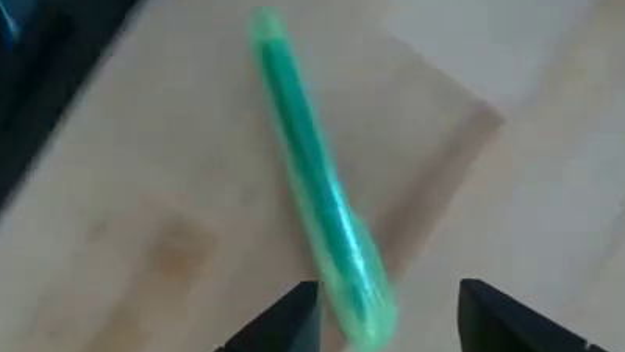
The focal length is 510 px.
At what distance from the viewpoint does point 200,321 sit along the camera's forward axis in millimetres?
132

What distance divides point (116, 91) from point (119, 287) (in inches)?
1.98

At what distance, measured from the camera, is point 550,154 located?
127 millimetres

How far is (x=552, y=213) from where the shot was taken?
0.416 ft

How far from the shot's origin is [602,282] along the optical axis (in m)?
0.126

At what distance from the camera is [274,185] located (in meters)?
0.131

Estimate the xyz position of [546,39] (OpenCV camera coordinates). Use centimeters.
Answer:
(5.9, -3.4, 12.7)

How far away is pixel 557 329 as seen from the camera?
76 millimetres

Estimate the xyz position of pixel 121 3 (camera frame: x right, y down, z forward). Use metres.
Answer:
(-0.047, -0.042, 0.132)

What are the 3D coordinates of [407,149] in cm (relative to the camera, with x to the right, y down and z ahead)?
(2.4, -0.7, 12.9)

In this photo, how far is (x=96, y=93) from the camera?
0.134 m

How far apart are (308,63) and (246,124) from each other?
0.022 meters

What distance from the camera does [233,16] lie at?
0.431 feet

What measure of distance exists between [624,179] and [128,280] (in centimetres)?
13.1

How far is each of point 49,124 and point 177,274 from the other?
0.164ft

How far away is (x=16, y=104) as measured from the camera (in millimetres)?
134
